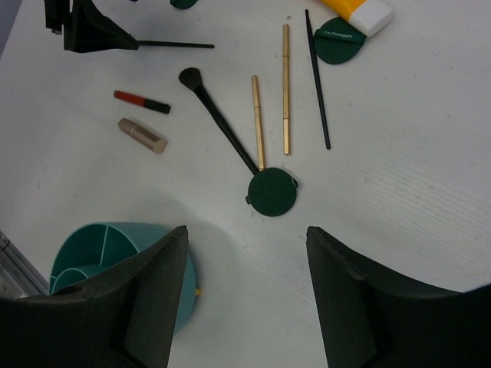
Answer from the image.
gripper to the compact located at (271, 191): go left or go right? right
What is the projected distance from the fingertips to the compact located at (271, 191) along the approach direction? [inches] 5.2 in
